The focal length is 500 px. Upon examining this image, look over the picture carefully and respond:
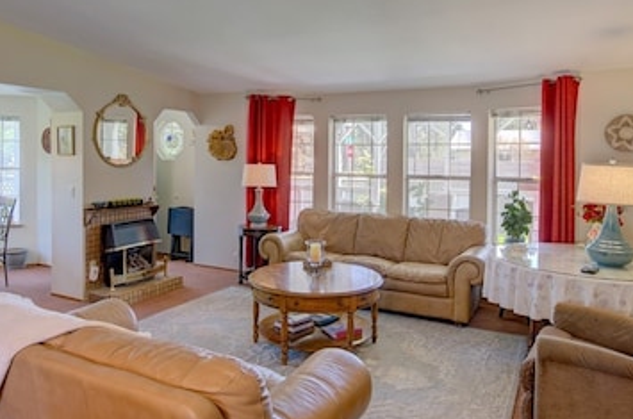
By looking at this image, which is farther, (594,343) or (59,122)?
(59,122)

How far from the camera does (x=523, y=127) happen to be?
15.8ft

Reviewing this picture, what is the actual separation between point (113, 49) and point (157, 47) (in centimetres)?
51

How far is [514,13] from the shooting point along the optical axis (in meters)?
3.10

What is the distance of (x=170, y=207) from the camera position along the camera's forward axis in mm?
7040

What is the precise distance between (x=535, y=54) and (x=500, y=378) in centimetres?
243

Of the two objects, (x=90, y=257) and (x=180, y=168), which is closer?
(x=90, y=257)

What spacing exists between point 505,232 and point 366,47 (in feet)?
7.22

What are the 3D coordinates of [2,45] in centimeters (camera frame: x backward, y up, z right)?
(-390, 136, -260)

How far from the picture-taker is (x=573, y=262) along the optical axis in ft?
12.0

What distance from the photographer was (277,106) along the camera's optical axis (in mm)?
5716

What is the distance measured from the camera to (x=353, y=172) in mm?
5719

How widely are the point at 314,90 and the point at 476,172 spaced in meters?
2.00

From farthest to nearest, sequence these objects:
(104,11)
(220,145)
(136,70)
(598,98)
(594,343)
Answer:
(220,145)
(136,70)
(598,98)
(104,11)
(594,343)

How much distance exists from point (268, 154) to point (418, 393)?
11.2 ft

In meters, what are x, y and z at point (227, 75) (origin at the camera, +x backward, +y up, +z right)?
(-5.19, 1.45, -0.96)

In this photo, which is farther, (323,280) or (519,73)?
(519,73)

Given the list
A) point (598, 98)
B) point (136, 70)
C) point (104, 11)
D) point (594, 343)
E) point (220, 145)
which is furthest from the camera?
point (220, 145)

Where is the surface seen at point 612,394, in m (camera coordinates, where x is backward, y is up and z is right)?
(-2.36, -0.80, 1.31)

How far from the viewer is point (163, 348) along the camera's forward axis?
1.56 metres

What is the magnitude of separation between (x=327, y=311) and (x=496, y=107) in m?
2.74

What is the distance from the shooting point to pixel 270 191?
5.91 m

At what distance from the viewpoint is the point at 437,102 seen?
201 inches
